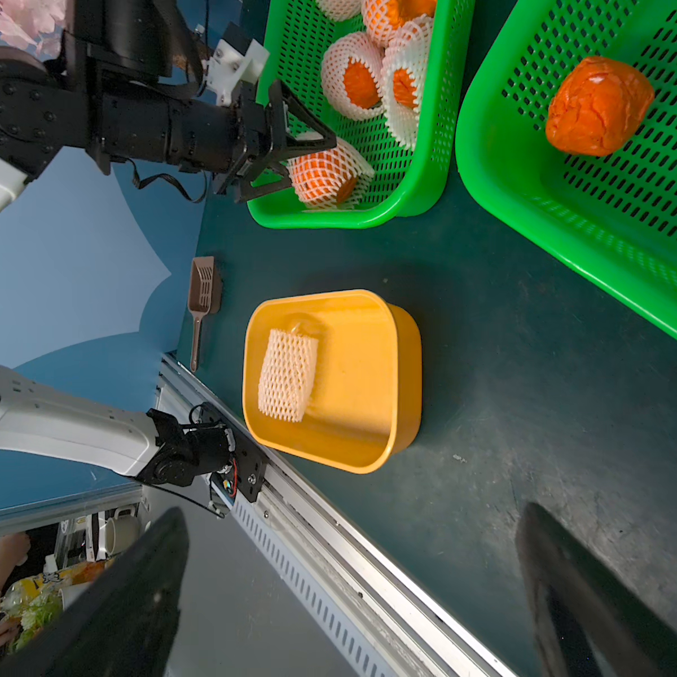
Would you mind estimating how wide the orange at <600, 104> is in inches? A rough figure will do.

Close to 2 inches.

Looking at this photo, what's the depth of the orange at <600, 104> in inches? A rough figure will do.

Estimated at 10 inches.

